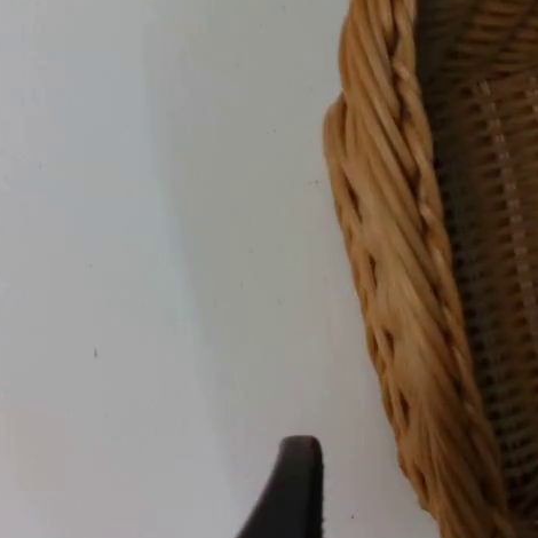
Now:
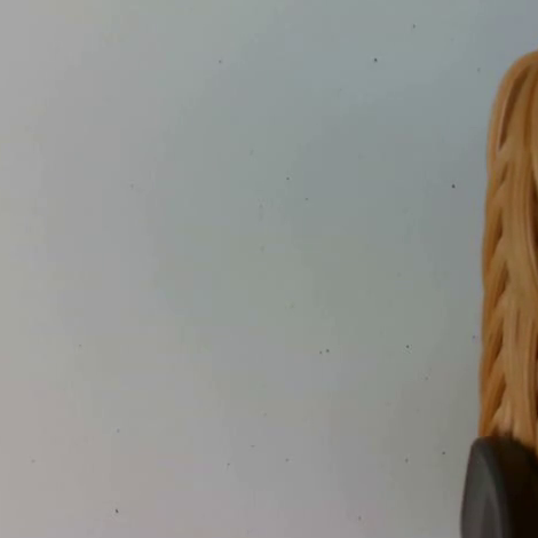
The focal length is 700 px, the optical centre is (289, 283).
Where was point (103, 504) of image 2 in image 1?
[79, 342]
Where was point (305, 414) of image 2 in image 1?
[293, 249]
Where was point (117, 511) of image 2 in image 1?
[95, 349]
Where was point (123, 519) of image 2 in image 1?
[102, 357]
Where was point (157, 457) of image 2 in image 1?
[135, 292]
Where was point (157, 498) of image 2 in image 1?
[138, 336]
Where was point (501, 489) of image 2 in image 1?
on the gripper
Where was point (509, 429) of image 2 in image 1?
moved
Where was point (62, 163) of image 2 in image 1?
out of view
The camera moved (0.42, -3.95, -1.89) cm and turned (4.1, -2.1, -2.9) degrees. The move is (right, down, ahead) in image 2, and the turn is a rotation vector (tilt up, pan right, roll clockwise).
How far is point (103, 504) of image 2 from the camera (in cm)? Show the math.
Match in image 1: (79, 342)
Lens distortion: small
Corrected for the turn = (79, 342) rotated by (-4.1, 2.1, 2.9) degrees = (101, 382)
Parallax in y = 382 - 504 = -122 px
Pixels from centre = 382 - 283 = 99 px
Depth = (focal length * move down - pixels from centre * move ahead) / parallax = (700 * (-3.95) - 99 * (-1.89)) / (-122) = (-2765 - (-187.11)) / (-122) = -2577.89 / (-122) = 21.1 cm
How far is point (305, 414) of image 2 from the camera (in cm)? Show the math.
Match in image 1: (293, 249)
Lens distortion: small
Corrected for the turn = (293, 249) rotated by (-4.1, 2.1, 2.9) degrees = (319, 300)
Parallax in y = 300 - 414 = -114 px
Pixels from centre = 300 - 283 = 17 px
Depth = (focal length * move down - pixels from centre * move ahead) / parallax = (700 * (-3.95) - 17 * (-1.89)) / (-114) = (-2765 - (-32.13)) / (-114) = -2732.87 / (-114) = 24.0 cm
